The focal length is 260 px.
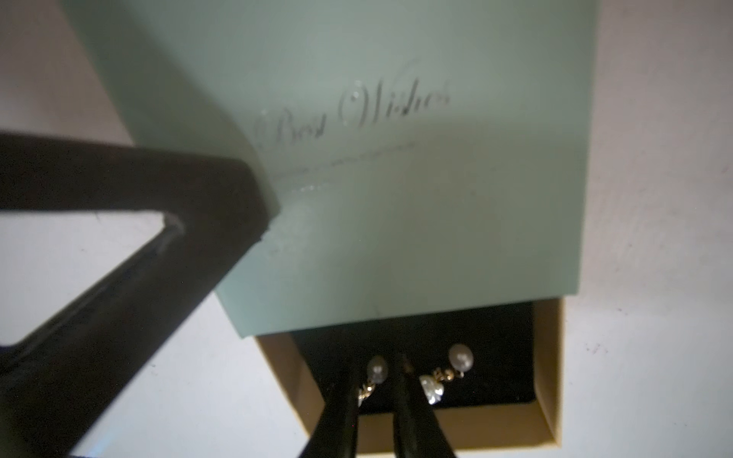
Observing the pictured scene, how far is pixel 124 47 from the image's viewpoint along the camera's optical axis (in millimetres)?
52

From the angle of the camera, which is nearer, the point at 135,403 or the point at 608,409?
the point at 608,409

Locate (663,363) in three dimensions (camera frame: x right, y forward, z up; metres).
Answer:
(0.128, 0.111, -0.055)

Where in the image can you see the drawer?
(549, 356)

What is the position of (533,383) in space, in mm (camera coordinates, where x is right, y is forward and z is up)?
(61, 94, -54)

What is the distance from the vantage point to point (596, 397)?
0.396 feet

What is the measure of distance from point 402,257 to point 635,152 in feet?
0.28

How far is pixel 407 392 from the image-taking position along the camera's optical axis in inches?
2.97

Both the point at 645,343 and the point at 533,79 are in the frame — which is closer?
the point at 533,79

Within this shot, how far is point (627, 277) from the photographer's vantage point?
0.319ft

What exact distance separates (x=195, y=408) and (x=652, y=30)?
0.24 metres

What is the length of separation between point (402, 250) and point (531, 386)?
79mm

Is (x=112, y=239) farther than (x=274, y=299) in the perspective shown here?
Yes

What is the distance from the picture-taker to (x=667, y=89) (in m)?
0.07

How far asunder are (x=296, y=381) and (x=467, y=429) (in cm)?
6.6

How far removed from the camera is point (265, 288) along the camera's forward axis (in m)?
0.07

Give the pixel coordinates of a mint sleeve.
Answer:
(397,178)

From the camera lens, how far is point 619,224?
90 millimetres

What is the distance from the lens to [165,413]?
0.15 meters
